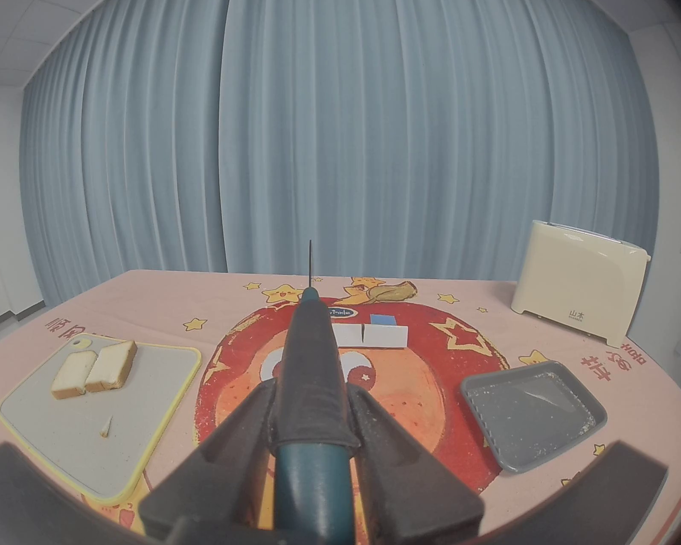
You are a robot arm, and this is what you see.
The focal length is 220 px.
Q: Not the pixel distance, the real one: how far is the spot at column 225, row 237 from the spot at column 433, row 85?
A: 1.122 m
Q: Not the pixel distance, the real one: how far is the spot at column 194, row 374 from the spot at column 398, row 242?
A: 0.884 m
Q: Not the pixel distance, the real one: how far is the spot at column 335, row 237 from the spot at column 165, row 213?
A: 0.914 m
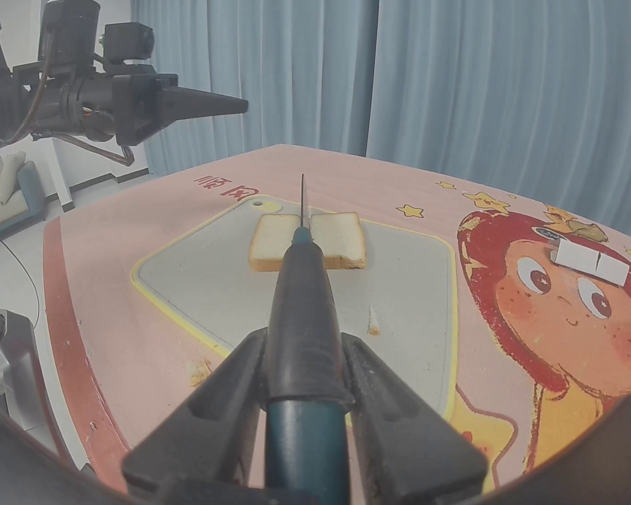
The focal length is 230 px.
Q: Not the pixel distance, the real one: how far is the pale cutting board @ column 216, row 276 from the spot at column 251, row 65?
A: 1.439 m
Q: Not the pixel distance, the real one: how far is the spot at column 107, row 110 from the spot at column 98, row 258?
A: 0.149 m
Q: Not the pixel distance, the real one: how far is the spot at column 401, row 40 from the spot at column 224, row 35?
A: 1.128 m
